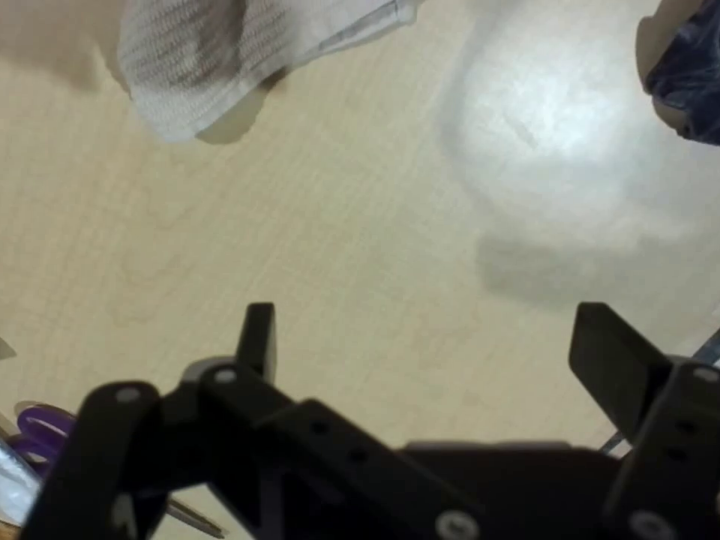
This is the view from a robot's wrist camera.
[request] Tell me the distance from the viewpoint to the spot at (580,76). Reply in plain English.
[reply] 315 mm, roughly.
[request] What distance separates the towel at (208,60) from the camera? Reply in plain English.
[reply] Roughly 294 mm from the viewpoint.
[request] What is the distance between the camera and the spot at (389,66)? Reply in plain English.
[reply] It's about 303 mm away.
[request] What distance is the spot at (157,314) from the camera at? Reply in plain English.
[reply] Its depth is about 368 mm.
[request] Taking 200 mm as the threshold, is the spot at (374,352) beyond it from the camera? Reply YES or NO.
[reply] YES
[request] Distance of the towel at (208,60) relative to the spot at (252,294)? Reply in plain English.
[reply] Best guess: 149 mm.
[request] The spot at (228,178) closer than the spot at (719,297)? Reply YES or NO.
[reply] YES
